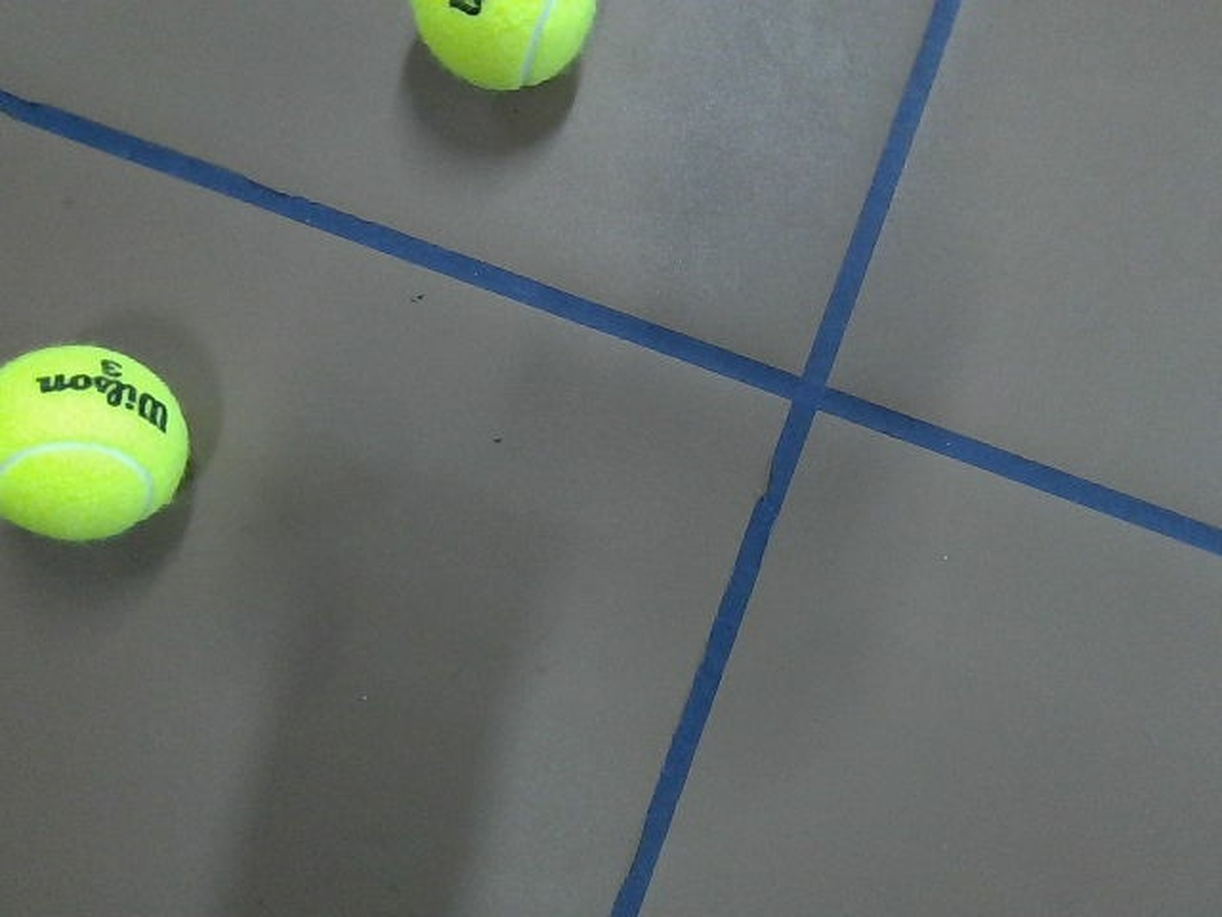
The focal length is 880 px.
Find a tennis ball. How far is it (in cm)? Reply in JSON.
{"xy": [96, 447], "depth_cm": 28.9}
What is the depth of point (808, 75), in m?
0.36
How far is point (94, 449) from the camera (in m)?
0.29
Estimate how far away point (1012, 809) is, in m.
0.35
